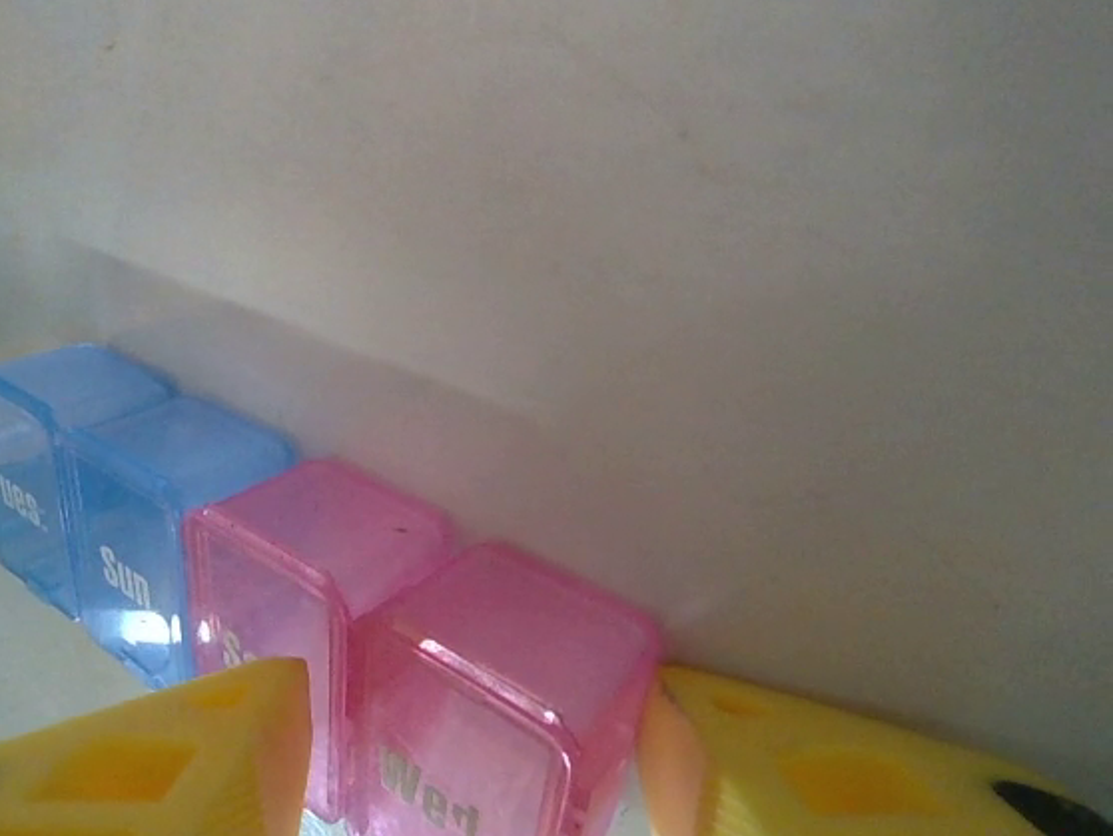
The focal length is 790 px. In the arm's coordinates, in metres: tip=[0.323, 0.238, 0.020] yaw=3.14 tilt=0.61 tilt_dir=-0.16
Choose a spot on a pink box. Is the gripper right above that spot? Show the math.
Pink box: pixel (503, 671)
Where the gripper would land: (482, 693)
Offset right in the image ≈ 0.010 m
Offset up in the image ≈ 0.016 m
Image right, in the arm's axes = (cos(yaw), sin(yaw)) = (cos(3.14), sin(3.14)) = (-1.000, 0.002)
Image up, in the arm's axes = (-sin(yaw), cos(yaw)) = (-0.002, -1.000)
Move = offset right · image right + offset up · image up = 0.010 · (-1.000, 0.002) + 0.016 · (-0.002, -1.000) = (-0.010, -0.016) m
Goal = tip + move = (0.323, 0.238) + (-0.010, -0.016) = (0.313, 0.222) m
Length of the move = √((-0.010)² + (-0.016)²) = 0.019 m
Lined up (within 0.02 m)? 0.019 < 0.02, so yes
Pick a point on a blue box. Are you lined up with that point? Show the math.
Blue box: pixel (20, 402)
Where the gripper would land: (482, 693)
Offset right in the image ≈ -0.074 m
Offset up in the image ≈ 0.025 m
Image right, in the arm's axes = (cos(yaw), sin(yaw)) = (cos(3.14), sin(3.14)) = (-1.000, 0.002)
Image up, in the arm's axes = (-sin(yaw), cos(yaw)) = (-0.002, -1.000)
Move = offset right · image right + offset up · image up = -0.074 · (-1.000, 0.002) + 0.025 · (-0.002, -1.000) = (0.074, -0.025) m
Goal = tip + move = (0.323, 0.238) + (0.074, -0.025) = (0.397, 0.213) m
Length of the move = √(0.074² + (-0.025)²) = 0.078 m
Lined up (within 0.02 m)? 0.078 ≥ 0.02, so no
